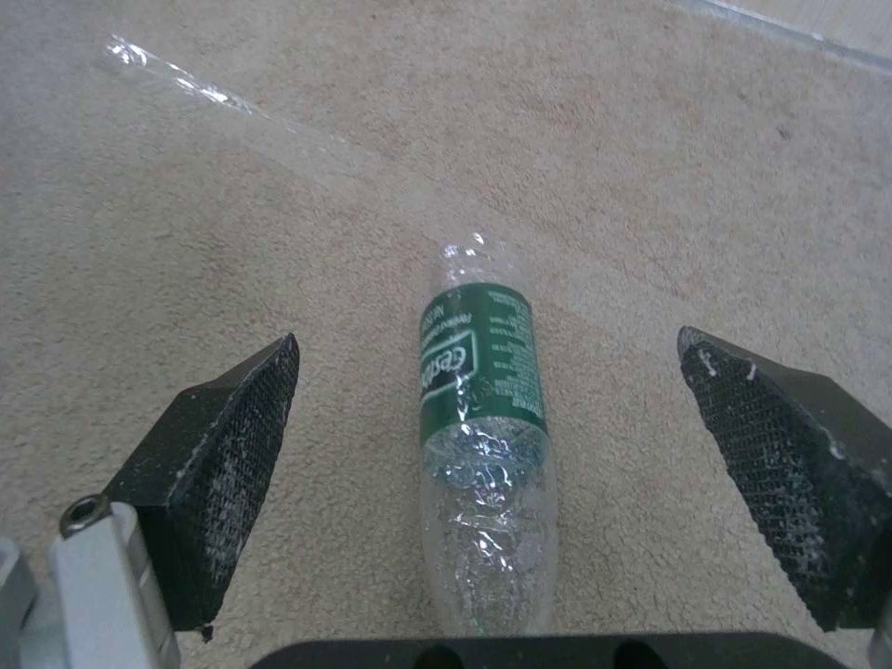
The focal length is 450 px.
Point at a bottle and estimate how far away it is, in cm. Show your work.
Location: (488, 470)
Edge pixels: (421, 436), (546, 433)
Size in the image = √((546 − 421)² + (436 − 433)²) = 125 px
Real size ≈ 5.2 cm
Distance from the camera = focal length × real size ÷ size in the image = 450 × 5.2 ÷ 125 = 18.7 cm
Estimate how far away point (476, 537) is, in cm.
16.6
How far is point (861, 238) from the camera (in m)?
0.35
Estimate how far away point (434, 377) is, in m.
0.20
